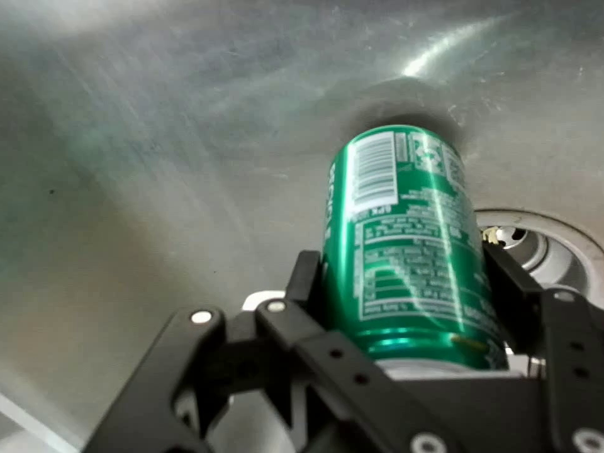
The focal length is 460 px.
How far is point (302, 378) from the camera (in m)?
0.097
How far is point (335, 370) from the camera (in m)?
0.090
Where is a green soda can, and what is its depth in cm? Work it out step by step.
Pixel: (404, 207)
Endpoints: (322, 275), (480, 238)
Size in pixels = √((480 − 322)² + (275 − 238)²) = 162 px
Physical size ≈ 5.3 cm
Depth = focal length × physical size ÷ size in pixels = 460 × 5.3 ÷ 162 = 15.0 cm
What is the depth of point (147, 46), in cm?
19.6
